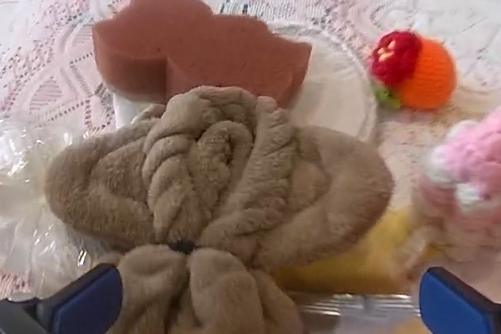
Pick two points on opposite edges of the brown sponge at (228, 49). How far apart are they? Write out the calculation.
Actual size ≈ 11.9 cm
Edges: (94, 46), (310, 51)
Size in the image = √((310 − 94)² + (51 − 46)²) = 216 px
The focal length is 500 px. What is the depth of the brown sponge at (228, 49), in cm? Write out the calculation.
Distance from the camera = focal length × actual size ÷ size in the image = 500 × 11.9 ÷ 216 = 27.5 cm
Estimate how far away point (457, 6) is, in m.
0.343
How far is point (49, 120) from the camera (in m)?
0.302
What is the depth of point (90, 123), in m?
0.295
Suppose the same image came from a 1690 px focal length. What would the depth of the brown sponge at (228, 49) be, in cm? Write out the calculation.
Distance from the camera = focal length × actual size ÷ size in the image = 1690 × 11.9 ÷ 216 = 93.1 cm
